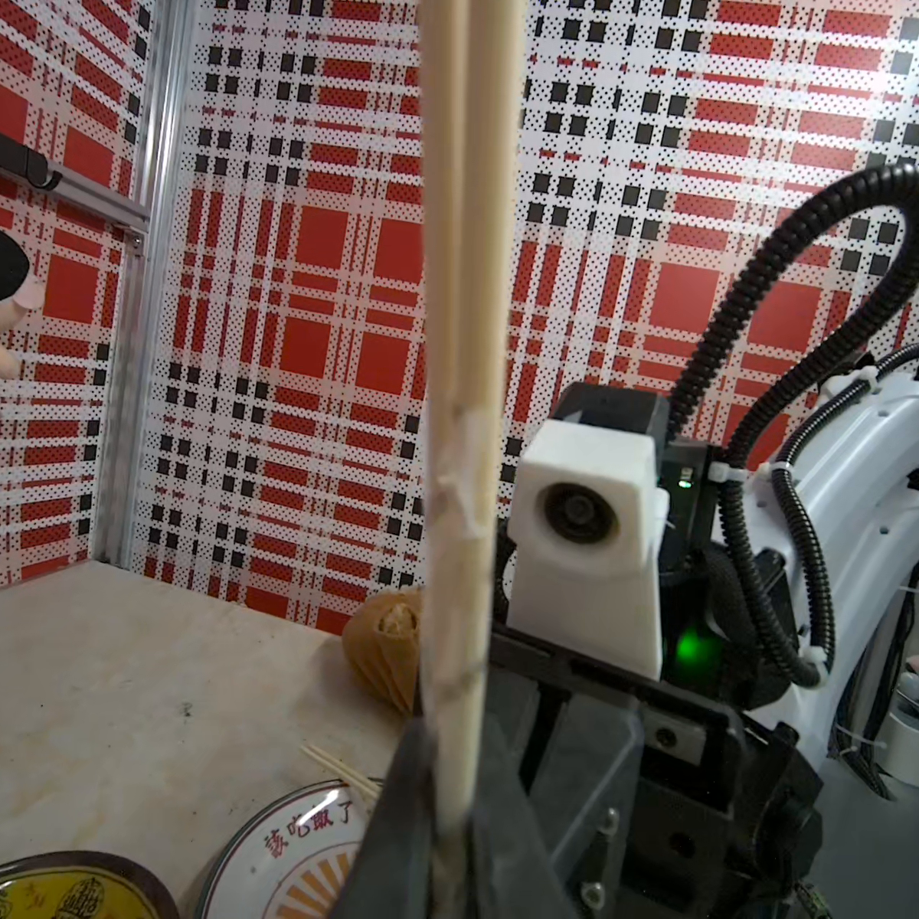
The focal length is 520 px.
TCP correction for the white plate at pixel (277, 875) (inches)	left: 4; down: 11
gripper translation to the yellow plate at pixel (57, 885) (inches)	left: 9; down: 10; forward: 4
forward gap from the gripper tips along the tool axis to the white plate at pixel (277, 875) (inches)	5
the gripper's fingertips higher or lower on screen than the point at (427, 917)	higher
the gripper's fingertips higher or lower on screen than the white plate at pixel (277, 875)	higher
